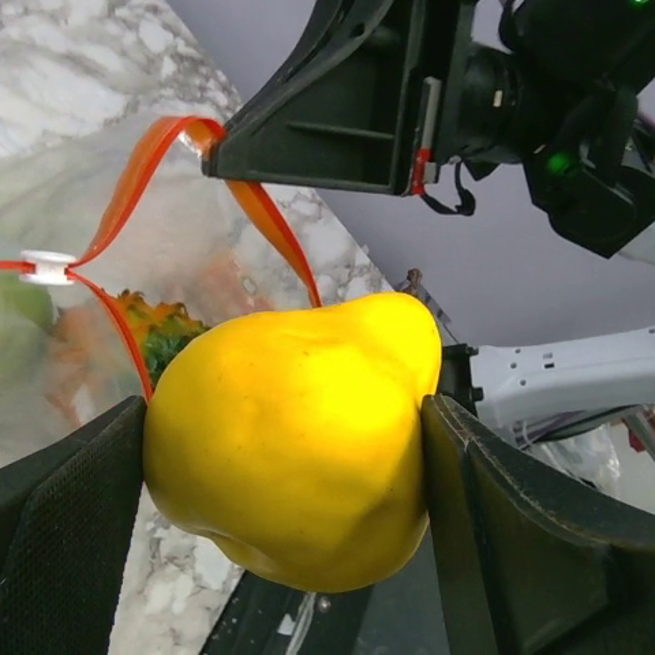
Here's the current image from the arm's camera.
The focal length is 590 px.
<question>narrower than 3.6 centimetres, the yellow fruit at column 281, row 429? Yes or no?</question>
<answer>No.</answer>
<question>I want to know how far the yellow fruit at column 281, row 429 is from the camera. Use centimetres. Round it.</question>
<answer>About 12 centimetres from the camera.</answer>
